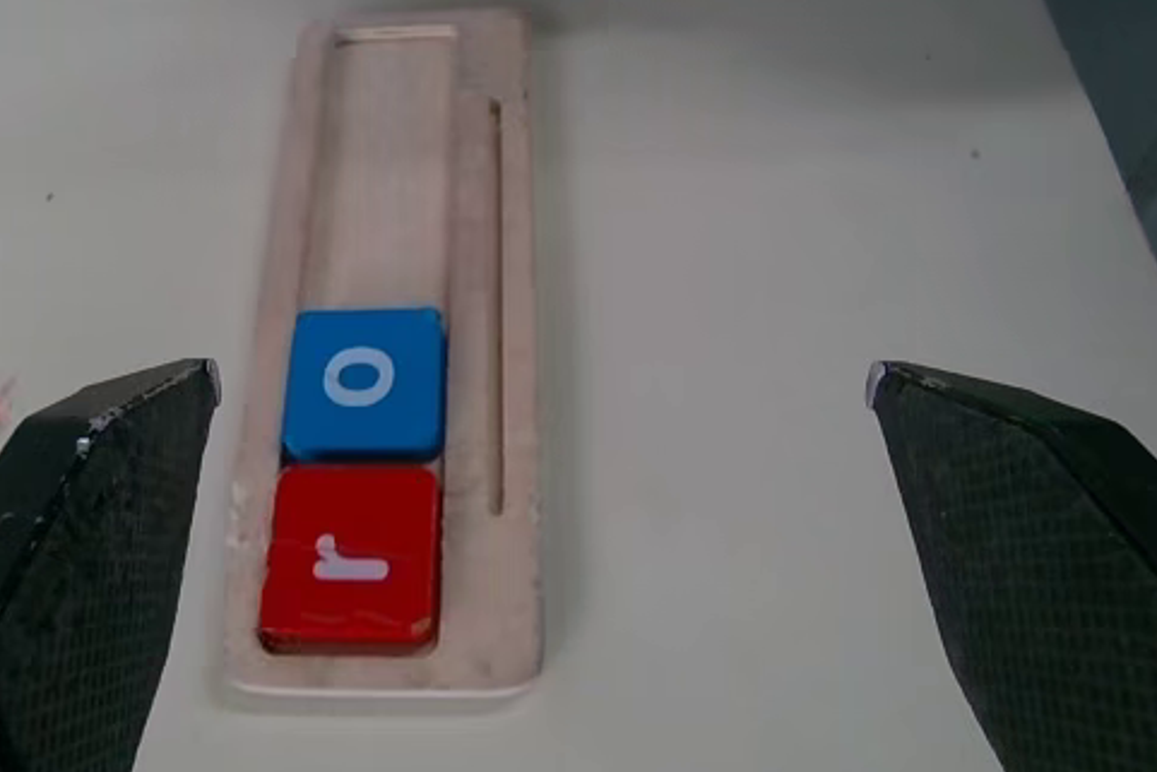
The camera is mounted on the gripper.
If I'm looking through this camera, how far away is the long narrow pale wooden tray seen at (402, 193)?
Roughly 0.225 meters.
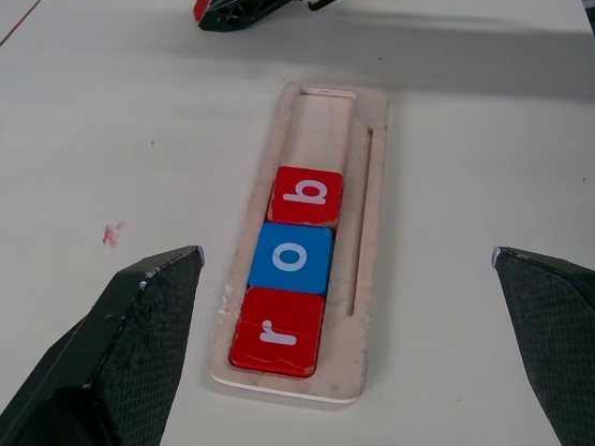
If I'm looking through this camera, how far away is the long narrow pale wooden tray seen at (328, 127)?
Roughly 0.229 meters.
